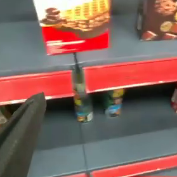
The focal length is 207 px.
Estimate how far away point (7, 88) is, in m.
0.318
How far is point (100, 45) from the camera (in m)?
0.353
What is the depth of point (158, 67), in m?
0.377
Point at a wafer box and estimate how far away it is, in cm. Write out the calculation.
Position in the image: (76, 18)
Endpoints: (39, 23), (109, 23)
Size in the image = 109 - 39 = 70 px
Real size ~ 10.6 cm
Distance = focal length * real size / size in the image = 207 * 10.6 / 70 = 31.3 cm
